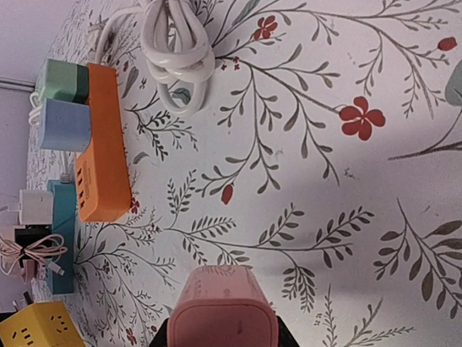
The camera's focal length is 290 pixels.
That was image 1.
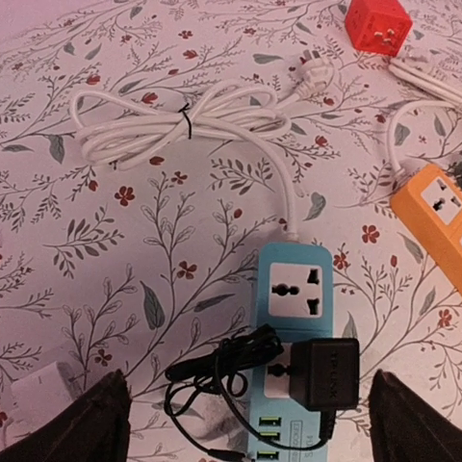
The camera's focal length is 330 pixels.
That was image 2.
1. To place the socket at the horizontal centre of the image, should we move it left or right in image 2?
left
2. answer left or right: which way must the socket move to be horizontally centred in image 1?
right
